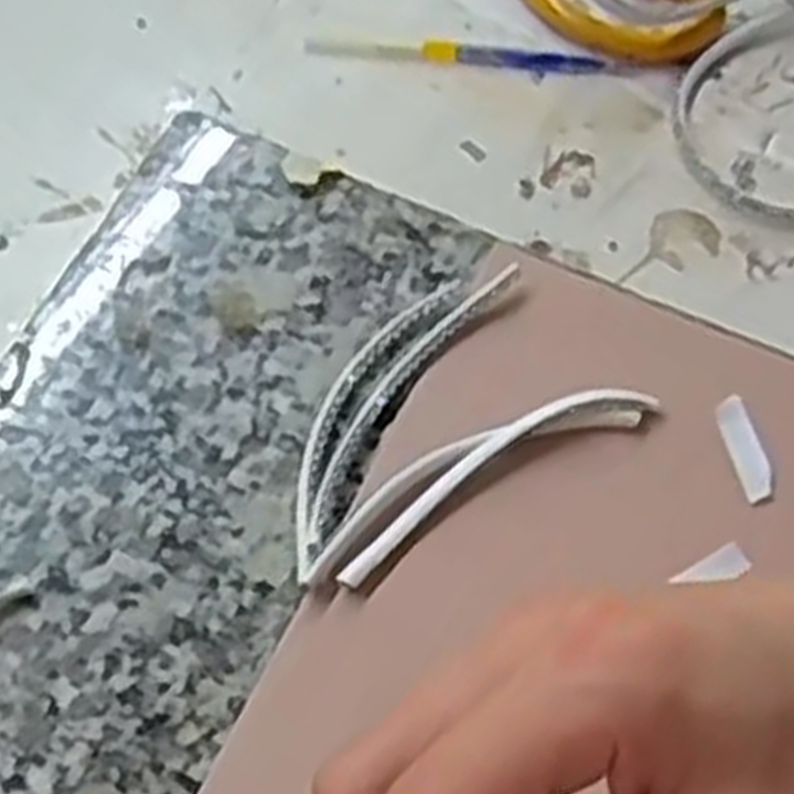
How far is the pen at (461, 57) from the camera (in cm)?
51.0
